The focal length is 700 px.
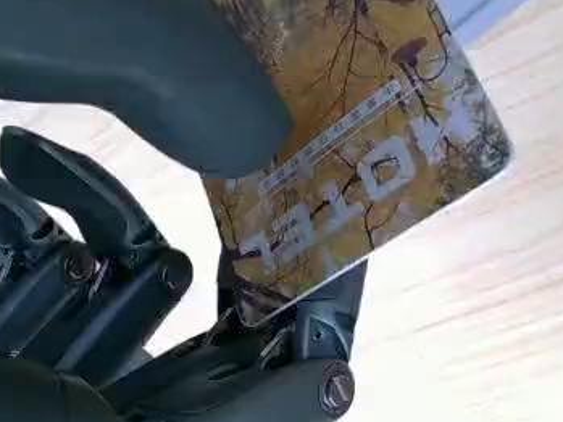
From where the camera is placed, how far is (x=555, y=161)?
0.207 metres

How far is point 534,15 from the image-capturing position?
182mm

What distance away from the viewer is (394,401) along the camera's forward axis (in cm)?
29.4

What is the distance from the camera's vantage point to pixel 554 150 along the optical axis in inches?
8.09

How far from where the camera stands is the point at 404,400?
0.957 feet

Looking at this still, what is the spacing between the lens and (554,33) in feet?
0.603

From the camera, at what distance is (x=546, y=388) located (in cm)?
27.2

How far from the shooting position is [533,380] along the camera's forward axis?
0.889 ft

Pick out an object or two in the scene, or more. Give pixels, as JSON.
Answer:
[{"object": "card", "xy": [347, 118]}]
